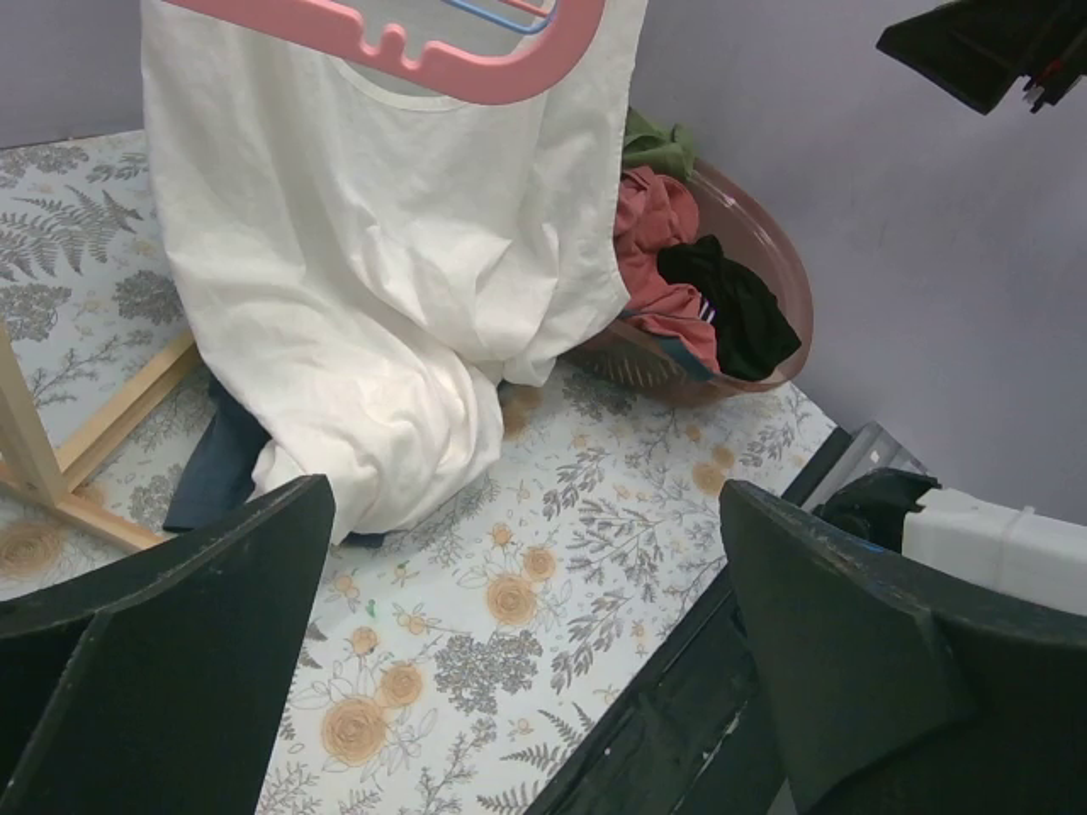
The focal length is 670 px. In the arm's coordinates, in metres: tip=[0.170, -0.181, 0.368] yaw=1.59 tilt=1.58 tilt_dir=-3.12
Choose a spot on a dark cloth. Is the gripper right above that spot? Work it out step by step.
Dark cloth: pixel (223, 467)
Where the gripper would land: (311, 788)
Gap right in the picture: about -0.104 m
Gap up in the picture: about 0.190 m
Picture right, in the arm's axes = (cos(yaw), sin(yaw)) = (cos(1.59), sin(1.59)) = (-0.019, 1.000)
Picture up, in the arm's axes = (-sin(yaw), cos(yaw)) = (-1.000, -0.019)
Move = gap right * picture right + gap up * picture up = -0.104 * (-0.019, 1.000) + 0.190 * (-1.000, -0.019) = (-0.188, -0.108) m
New position = tip + move = (0.170, -0.181) + (-0.188, -0.108) = (-0.018, -0.289) m
Length of the move = sqrt((-0.188)^2 + (-0.108)^2) = 0.217 m
Lined up (within 0.02 m)? 0.217 >= 0.02, so no
